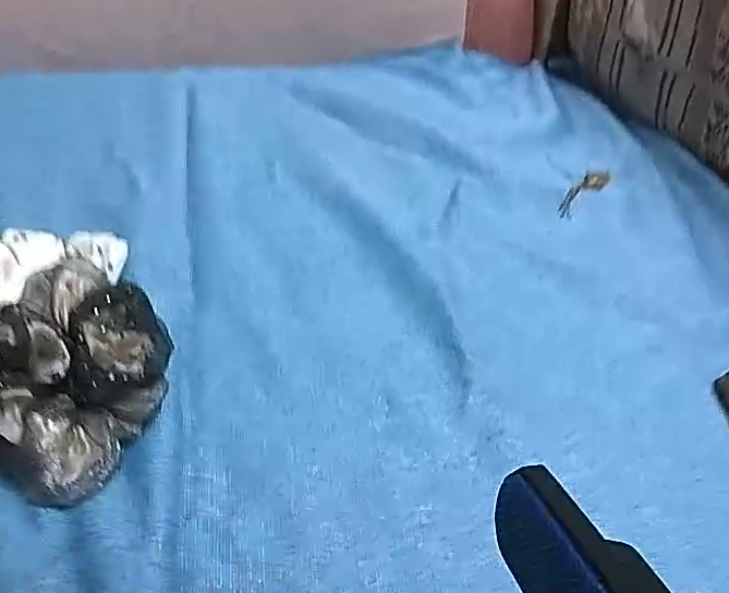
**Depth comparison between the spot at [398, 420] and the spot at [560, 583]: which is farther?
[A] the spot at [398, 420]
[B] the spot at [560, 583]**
A

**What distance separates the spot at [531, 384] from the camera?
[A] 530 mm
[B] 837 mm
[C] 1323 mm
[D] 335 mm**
D

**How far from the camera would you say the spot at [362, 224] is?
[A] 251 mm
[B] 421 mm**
B

